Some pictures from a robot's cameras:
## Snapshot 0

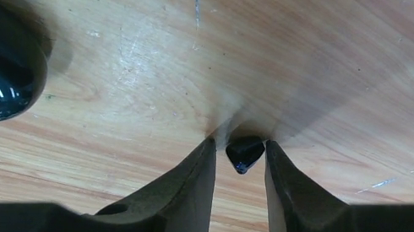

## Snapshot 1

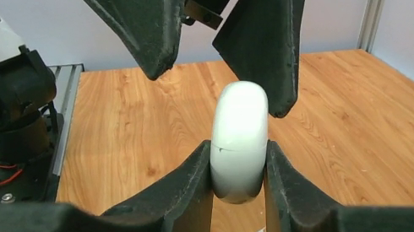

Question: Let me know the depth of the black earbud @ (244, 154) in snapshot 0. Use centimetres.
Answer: 14.3 centimeters

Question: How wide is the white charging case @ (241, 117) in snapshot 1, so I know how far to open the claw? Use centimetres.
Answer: 2.0 centimeters

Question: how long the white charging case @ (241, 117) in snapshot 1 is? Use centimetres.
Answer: 4.6 centimeters

